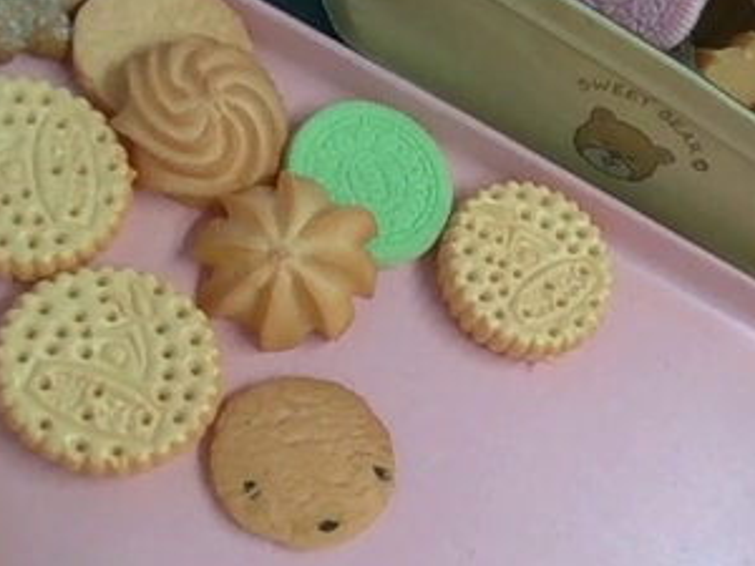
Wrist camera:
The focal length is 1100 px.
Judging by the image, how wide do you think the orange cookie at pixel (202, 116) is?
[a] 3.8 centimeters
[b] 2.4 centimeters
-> a
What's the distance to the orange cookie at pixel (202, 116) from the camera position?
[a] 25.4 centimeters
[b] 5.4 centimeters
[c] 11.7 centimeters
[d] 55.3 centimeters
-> a
